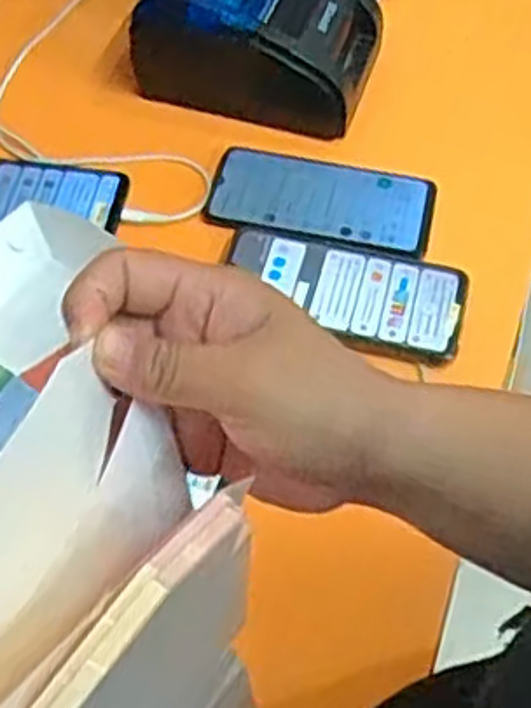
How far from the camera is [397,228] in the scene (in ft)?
2.34

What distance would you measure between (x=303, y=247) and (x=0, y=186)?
233 millimetres

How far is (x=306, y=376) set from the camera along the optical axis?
0.34 m

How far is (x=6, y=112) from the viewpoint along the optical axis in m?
0.81

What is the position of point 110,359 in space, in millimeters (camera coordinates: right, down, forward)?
(-50, 1, 327)

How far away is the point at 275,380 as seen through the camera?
1.089ft

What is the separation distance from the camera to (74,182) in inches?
29.32

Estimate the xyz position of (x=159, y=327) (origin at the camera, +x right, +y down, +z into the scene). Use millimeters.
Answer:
(-36, -10, 347)

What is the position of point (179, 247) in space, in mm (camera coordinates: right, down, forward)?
(-62, -78, 717)

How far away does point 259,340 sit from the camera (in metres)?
0.34

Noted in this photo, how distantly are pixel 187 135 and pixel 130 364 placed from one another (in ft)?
1.71

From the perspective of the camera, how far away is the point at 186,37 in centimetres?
73.6

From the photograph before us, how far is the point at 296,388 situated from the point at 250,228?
39.8cm

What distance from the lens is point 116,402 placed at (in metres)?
0.34

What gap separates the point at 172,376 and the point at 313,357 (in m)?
0.05

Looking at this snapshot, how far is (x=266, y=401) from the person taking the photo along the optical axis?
330mm

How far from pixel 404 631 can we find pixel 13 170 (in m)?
0.43
